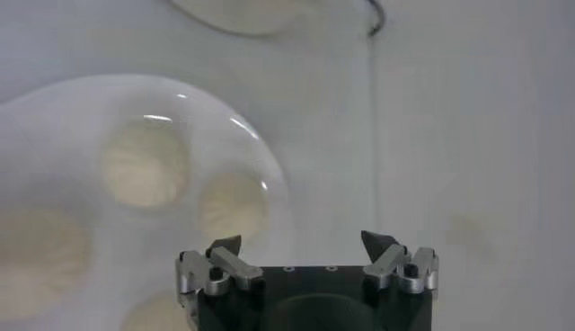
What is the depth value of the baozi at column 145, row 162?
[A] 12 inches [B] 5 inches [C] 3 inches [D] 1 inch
A
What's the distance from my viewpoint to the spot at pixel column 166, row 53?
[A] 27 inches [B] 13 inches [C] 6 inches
B
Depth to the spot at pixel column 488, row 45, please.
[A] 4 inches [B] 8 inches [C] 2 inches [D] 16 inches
D
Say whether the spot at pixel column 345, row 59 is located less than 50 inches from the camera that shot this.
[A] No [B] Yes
B
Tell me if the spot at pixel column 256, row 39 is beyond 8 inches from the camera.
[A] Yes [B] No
A
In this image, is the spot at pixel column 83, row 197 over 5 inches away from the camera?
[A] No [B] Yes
B
